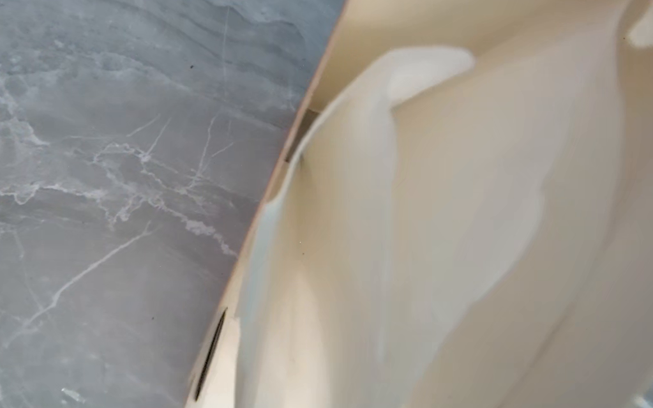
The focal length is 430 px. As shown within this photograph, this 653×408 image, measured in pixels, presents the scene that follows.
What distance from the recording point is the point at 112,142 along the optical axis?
15.7 cm

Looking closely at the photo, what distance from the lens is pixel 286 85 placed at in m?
0.18

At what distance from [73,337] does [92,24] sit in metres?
0.12

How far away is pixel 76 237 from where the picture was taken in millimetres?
150

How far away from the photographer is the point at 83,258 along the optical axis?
15.0 centimetres

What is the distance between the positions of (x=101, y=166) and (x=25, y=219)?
0.03m

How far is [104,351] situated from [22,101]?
9.5 centimetres

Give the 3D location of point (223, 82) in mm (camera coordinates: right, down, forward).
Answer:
(-43, -47, 172)

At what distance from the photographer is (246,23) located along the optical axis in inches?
6.98

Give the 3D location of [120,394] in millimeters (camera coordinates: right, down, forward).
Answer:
(-76, 66, 149)

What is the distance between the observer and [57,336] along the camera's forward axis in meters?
0.14

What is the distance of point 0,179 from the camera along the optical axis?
143mm

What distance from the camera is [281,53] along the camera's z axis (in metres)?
0.18

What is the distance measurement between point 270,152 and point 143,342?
0.09m

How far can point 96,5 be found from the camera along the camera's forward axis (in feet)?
0.53

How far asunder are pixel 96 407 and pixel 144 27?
139mm

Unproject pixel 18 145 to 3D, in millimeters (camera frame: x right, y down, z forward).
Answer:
(-117, -21, 146)

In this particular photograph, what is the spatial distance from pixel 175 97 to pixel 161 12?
0.112ft
